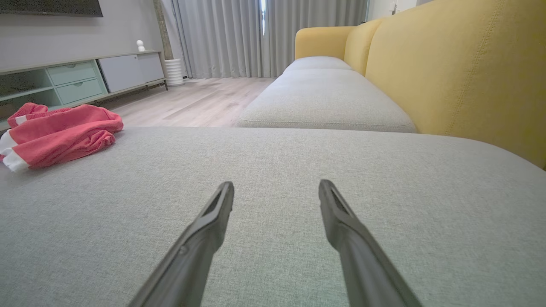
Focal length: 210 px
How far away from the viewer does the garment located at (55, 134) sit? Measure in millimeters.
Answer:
335 mm
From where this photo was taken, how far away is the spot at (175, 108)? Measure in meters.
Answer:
2.111 m
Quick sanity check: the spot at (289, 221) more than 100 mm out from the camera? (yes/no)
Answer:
Yes
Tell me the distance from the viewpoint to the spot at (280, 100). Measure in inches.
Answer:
28.8 in
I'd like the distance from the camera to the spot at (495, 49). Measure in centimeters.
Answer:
42.0 cm
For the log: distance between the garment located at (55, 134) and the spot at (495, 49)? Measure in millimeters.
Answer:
866 mm
